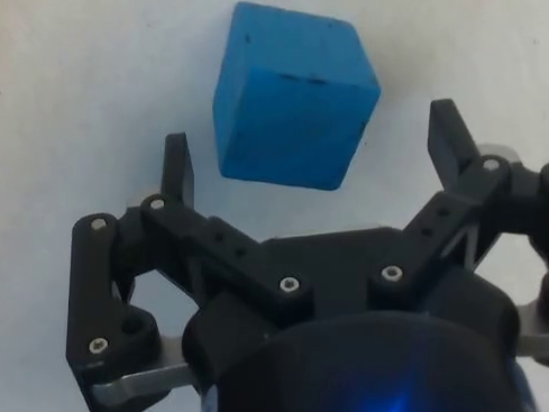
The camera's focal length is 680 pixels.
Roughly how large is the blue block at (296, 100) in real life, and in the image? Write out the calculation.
Actual size ~ 6.7 cm
Opposite edges: (281, 183), (312, 16)
Size in pixels = sqrt((312 - 281)**2 + (183 - 16)**2) = 170 px
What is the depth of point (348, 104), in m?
0.244
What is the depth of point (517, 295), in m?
0.403
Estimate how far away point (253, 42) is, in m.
0.245
